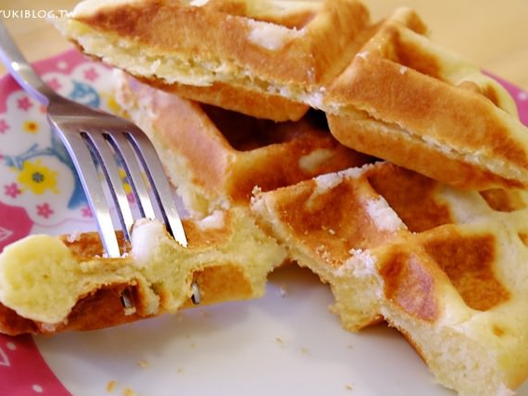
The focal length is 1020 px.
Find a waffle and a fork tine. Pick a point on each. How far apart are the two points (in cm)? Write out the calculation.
Waffle: pixel (102, 283), depth ≈ 20.8 cm
Fork tine: pixel (91, 188), depth ≈ 22.8 cm
Difference across the image ≈ 2.0 cm
Depth difference = 22.8 - 20.8 = 2.0 cm
Total distance = √(difference across the image² + depth difference²) = √(2.0² + 2.0²) = 2.8 cm
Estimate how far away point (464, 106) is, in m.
0.225
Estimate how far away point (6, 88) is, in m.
0.274
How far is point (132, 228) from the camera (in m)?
0.224
